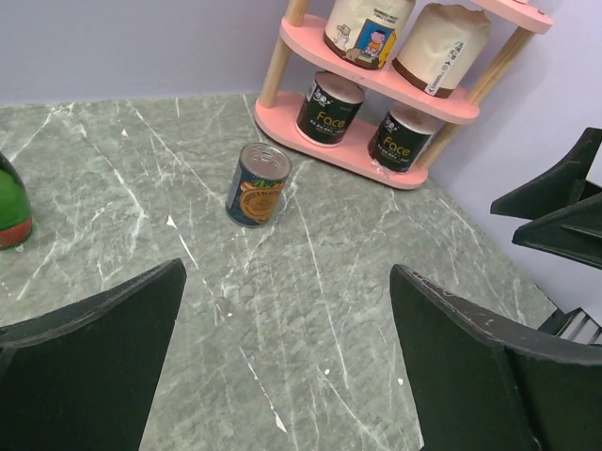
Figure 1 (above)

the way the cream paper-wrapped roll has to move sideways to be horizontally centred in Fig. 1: left.
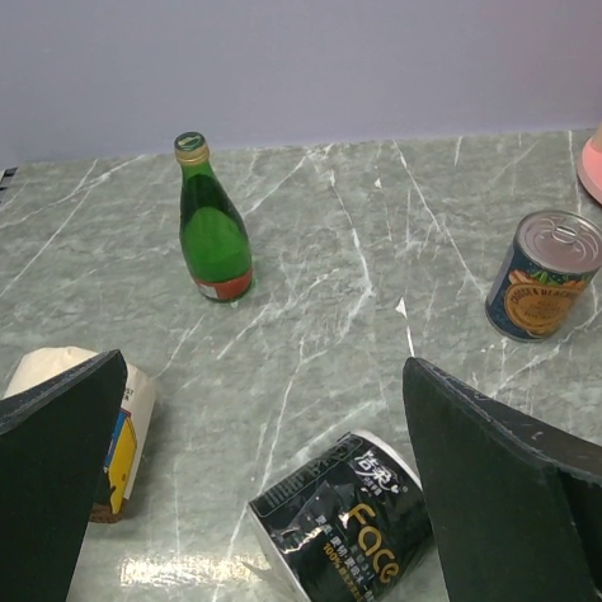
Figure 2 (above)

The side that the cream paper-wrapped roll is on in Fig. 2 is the left.
